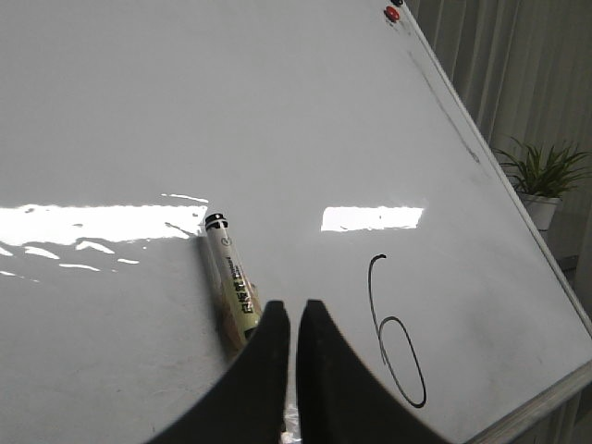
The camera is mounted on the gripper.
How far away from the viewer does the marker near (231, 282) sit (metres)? 0.283 m or so.
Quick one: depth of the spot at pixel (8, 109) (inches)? I'd estimate 10.4 in.
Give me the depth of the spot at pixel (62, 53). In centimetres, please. Its depth is about 30.8 cm.
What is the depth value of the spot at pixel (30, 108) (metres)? Estimated at 0.272 m.
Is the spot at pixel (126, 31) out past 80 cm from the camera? Nope.
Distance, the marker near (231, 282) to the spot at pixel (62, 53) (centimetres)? I'd say 19.1 cm.
